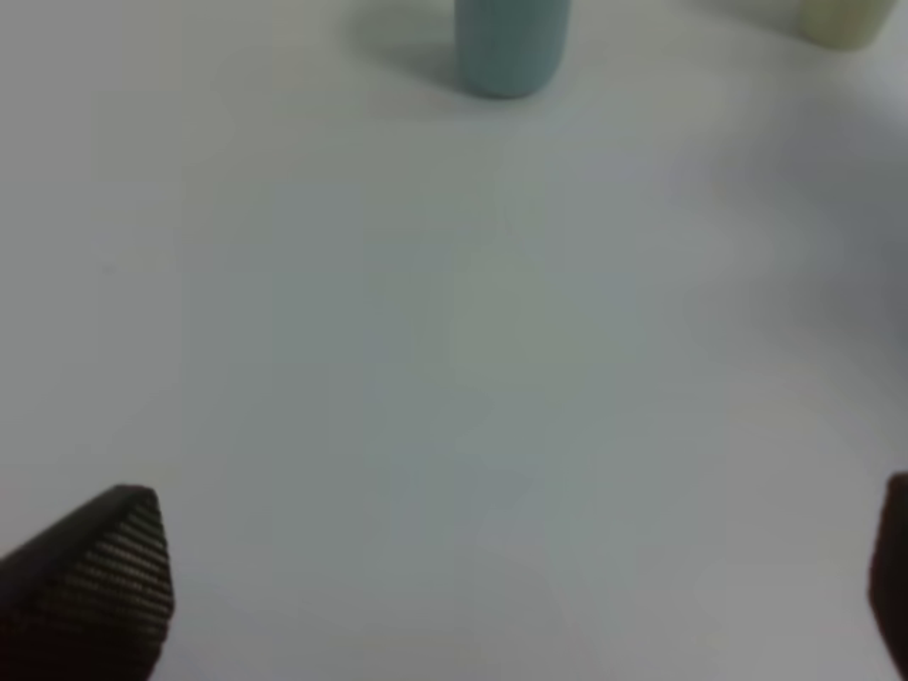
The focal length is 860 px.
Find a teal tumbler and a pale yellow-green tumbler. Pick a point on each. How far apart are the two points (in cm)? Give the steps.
Teal tumbler: pixel (508, 39), depth ~ 44.0 cm
Pale yellow-green tumbler: pixel (837, 24), depth ~ 49.0 cm
Gap in the image plane ~ 19.0 cm
Depth gap = 49.0 - 44.0 = 5.0 cm
Straight-line distance = sqrt(gap in the image plane**2 + depth gap**2) = sqrt(19.0**2 + 5.0**2) = 19.6 cm
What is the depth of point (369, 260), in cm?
40.9
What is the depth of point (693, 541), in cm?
31.9
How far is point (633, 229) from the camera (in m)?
0.420
